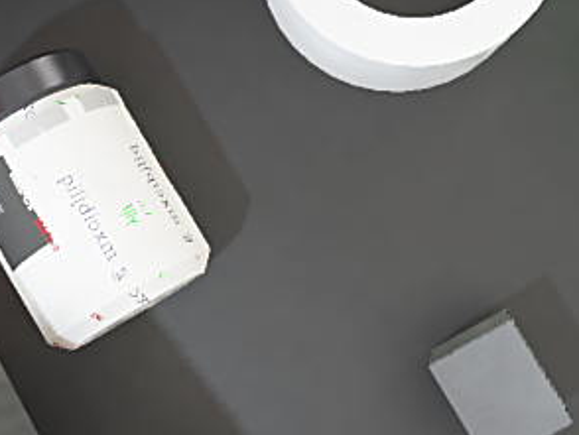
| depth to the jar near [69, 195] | 0.372 m |
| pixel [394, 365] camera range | 0.441 m |
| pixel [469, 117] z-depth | 0.450 m |
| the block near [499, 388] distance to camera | 0.404 m |
